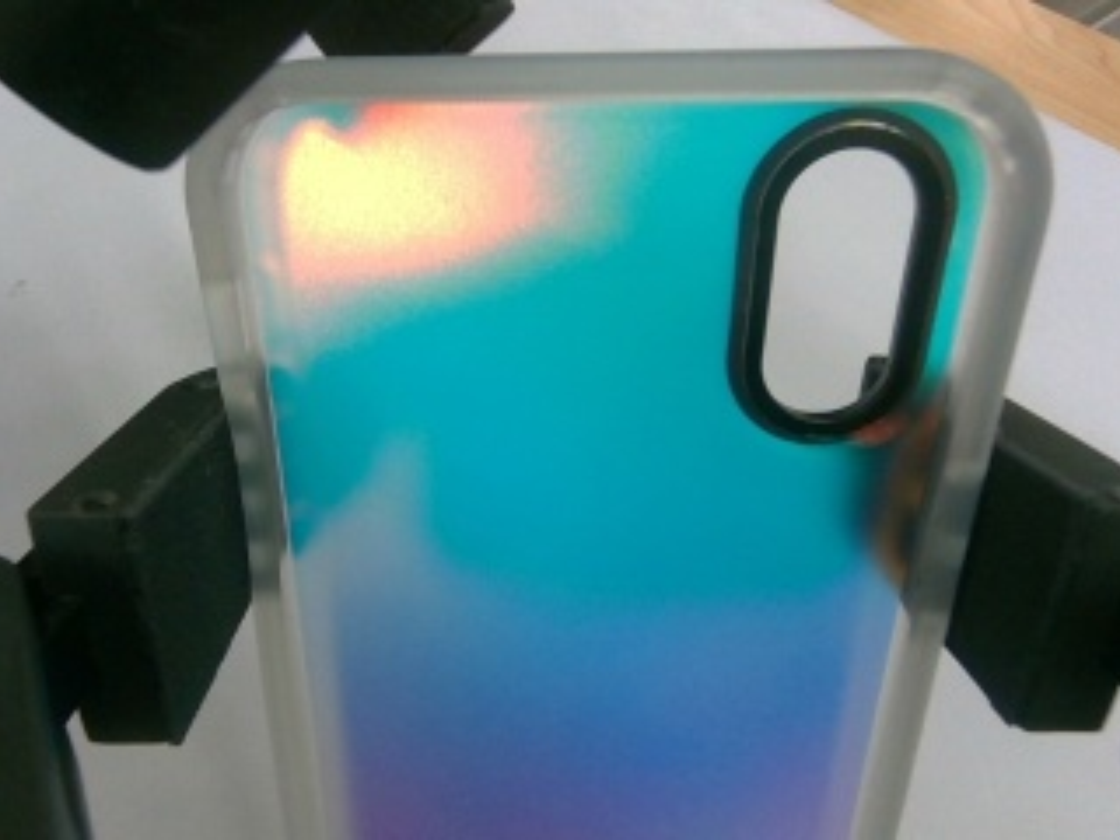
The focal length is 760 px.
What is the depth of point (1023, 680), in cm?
7.3
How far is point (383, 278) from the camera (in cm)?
7.4
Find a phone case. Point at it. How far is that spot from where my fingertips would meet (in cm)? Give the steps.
Where the fingertips would meet: pixel (569, 478), depth ≈ 11.2 cm
Phone case: pixel (442, 425), depth ≈ 7.9 cm
Ahead = object depth - fingertip depth = 7.9 - 11.2 = -3.3 cm
Right of the fingertips ≈ -1.6 cm
Down from the fingertips ≈ -0.8 cm
Total distance = √(ahead² + right² + down²) = √((-3.3)² + (-1.6)² + (-0.8)²) = 3.8 cm
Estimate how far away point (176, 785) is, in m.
0.20
